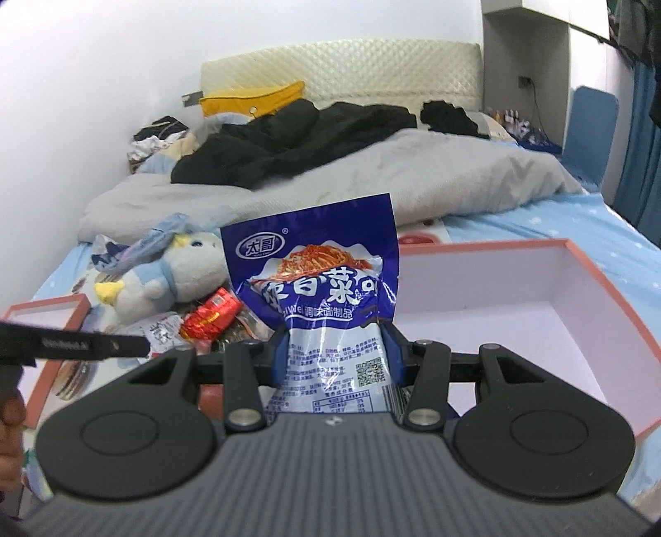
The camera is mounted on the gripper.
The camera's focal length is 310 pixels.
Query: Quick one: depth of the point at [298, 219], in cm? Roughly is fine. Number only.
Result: 18
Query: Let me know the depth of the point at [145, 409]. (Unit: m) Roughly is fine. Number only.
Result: 0.05
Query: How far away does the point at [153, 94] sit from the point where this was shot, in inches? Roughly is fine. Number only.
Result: 67
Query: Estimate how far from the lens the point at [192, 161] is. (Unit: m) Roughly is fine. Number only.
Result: 0.78
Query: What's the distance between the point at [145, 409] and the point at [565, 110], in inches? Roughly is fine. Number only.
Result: 83
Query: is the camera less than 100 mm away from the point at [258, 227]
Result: No.
